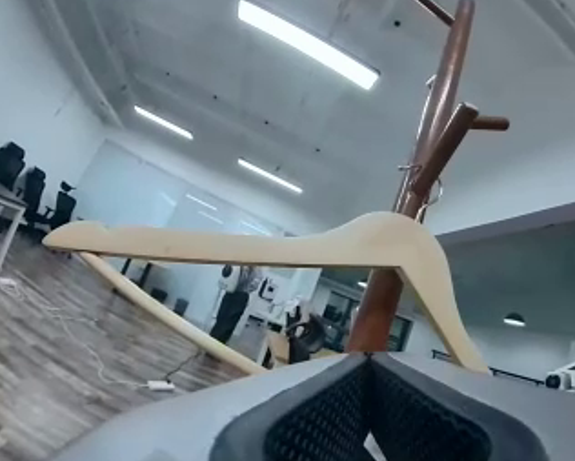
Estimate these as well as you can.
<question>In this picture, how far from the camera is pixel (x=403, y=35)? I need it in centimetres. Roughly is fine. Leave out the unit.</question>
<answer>206</answer>
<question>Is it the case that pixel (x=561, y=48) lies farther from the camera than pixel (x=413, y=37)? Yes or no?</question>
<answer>No</answer>
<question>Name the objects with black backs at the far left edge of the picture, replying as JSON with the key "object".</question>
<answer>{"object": "office chairs"}</answer>
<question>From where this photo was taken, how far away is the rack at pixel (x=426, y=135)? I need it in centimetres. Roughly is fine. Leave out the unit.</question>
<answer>25</answer>
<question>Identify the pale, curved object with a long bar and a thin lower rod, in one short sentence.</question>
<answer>It is a wooden clothes hanger.</answer>
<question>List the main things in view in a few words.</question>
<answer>Hanger, coat rack, office chairs, ceiling lights, power strip, gripper</answer>
